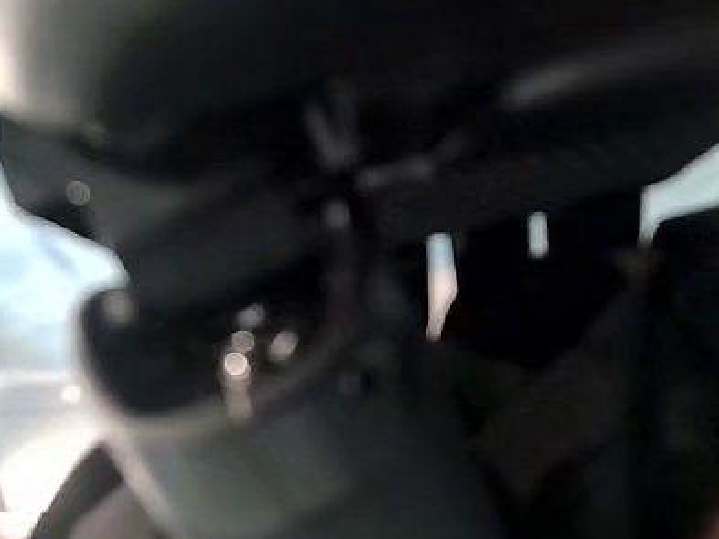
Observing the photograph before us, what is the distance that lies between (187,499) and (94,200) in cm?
4.3

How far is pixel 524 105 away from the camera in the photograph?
0.065 meters

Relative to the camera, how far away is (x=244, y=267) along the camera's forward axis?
2.87 inches

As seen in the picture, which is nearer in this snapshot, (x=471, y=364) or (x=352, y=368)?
(x=352, y=368)

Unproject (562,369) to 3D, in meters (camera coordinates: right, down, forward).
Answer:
(0.036, 0.018, 0.097)

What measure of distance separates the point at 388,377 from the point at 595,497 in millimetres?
43

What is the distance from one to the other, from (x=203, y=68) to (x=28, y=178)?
0.114ft

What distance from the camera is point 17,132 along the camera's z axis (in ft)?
0.248

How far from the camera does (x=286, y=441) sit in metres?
0.067

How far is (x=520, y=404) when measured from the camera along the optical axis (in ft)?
0.317

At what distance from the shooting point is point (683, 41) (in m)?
0.057

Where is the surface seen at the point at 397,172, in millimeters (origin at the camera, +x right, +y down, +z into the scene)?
(5, -12, 72)

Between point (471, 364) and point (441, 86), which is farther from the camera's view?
point (471, 364)

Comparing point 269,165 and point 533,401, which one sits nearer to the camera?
point 269,165

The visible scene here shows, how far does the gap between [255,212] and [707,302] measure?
0.077m

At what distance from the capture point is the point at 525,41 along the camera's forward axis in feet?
0.197

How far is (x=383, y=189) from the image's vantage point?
0.074 m

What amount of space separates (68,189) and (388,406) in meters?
0.053

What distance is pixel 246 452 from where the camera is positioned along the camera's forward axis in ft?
0.222

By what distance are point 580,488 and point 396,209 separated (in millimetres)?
55

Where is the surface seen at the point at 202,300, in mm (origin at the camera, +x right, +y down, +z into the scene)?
(-21, 4, 74)
